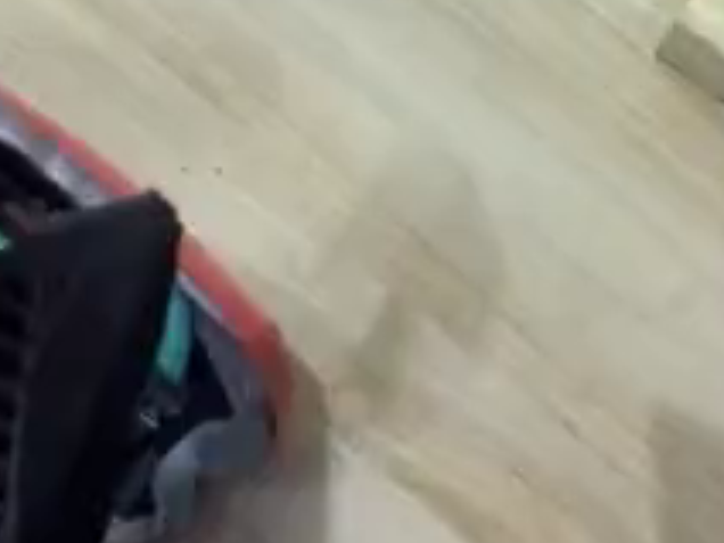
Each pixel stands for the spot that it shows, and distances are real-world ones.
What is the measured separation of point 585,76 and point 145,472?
197 mm

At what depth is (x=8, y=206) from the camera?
366mm

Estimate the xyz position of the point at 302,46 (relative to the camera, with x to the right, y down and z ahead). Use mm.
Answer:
(-20, -77, 425)

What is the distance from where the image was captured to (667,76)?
0.43 meters

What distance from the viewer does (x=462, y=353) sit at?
0.40 meters

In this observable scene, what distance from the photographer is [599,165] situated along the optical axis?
418mm

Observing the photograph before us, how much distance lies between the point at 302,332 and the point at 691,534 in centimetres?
13.5

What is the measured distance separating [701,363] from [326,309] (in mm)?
122

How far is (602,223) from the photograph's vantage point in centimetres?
41.2

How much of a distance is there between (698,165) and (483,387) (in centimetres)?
10.8

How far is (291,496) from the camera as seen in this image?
386 mm

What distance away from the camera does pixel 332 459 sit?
0.39 metres

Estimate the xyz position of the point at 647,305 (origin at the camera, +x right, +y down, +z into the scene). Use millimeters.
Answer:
(93, 11, 406)

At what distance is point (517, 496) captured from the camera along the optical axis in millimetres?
388

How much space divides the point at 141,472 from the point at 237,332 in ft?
0.20

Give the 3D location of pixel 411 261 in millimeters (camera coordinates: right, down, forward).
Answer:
(16, -4, 406)

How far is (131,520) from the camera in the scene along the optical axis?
1.099ft
